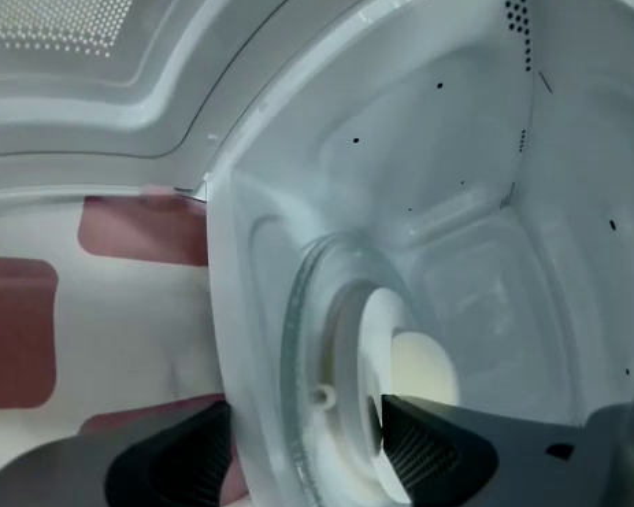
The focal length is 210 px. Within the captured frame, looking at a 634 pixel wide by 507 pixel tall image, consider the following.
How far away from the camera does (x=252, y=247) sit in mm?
95

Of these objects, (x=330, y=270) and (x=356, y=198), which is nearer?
(x=330, y=270)

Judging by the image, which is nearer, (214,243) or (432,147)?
(214,243)

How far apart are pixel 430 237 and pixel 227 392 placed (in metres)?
0.279

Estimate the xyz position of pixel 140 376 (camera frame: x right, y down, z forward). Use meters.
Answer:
(-0.081, 0.052, 0.064)

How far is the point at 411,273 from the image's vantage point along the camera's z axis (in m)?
0.275

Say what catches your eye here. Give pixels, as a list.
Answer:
- white plate (378, 352)
- glass turntable (310, 352)

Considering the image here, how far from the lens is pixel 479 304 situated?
22.0 cm

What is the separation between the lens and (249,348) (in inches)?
2.77

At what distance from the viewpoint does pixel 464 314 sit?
0.749 feet

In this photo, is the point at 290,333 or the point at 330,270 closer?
the point at 290,333

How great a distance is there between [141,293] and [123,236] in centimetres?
3.5

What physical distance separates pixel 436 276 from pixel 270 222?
243 mm

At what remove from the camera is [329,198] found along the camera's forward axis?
0.528ft

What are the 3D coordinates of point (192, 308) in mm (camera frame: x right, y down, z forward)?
(-68, 28, 99)

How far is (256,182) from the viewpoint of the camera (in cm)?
11.8

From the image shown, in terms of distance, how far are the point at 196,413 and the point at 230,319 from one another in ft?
0.129

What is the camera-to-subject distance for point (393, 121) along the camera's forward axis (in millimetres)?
123
